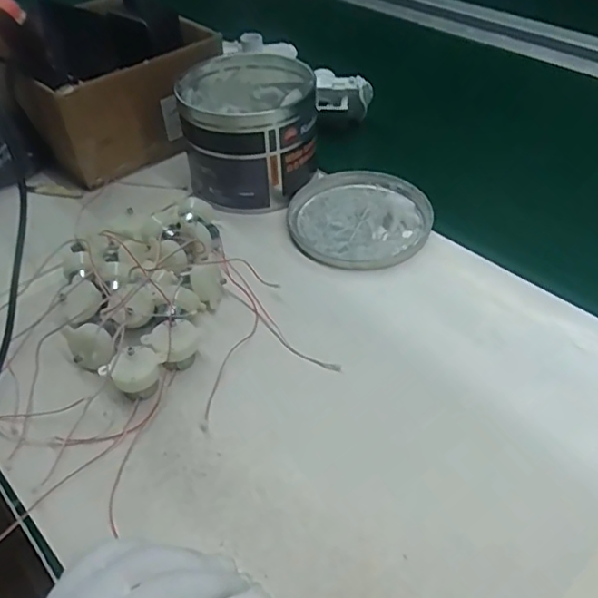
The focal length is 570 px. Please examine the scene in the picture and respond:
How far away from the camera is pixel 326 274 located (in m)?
0.478

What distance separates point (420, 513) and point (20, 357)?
300 mm

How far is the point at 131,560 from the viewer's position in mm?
287

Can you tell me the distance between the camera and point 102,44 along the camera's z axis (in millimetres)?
591

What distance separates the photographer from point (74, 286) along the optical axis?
43.7 cm

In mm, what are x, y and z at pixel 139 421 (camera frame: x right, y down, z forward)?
(-107, 82, 381)

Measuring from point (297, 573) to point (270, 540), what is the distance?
0.076 feet

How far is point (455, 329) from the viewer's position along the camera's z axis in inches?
16.82

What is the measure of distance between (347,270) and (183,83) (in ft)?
0.806

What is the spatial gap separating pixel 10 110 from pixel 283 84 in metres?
0.275

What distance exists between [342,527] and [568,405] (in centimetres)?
17.3

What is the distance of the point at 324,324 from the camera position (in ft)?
1.437

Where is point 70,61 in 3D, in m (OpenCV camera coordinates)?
(-0.237, -0.247, 0.584)

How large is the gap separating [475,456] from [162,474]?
0.196 m

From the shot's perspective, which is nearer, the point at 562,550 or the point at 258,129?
the point at 562,550

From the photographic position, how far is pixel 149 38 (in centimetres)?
61.4

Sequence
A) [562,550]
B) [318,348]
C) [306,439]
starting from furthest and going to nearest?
[318,348] > [306,439] > [562,550]

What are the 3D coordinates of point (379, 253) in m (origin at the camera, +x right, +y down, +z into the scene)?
(0.071, -0.040, 0.495)

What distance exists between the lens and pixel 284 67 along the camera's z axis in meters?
0.542

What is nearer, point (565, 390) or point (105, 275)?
point (565, 390)

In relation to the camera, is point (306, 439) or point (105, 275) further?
point (105, 275)

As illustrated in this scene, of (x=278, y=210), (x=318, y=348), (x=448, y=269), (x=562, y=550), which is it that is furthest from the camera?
(x=278, y=210)

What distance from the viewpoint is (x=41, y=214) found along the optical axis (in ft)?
1.784
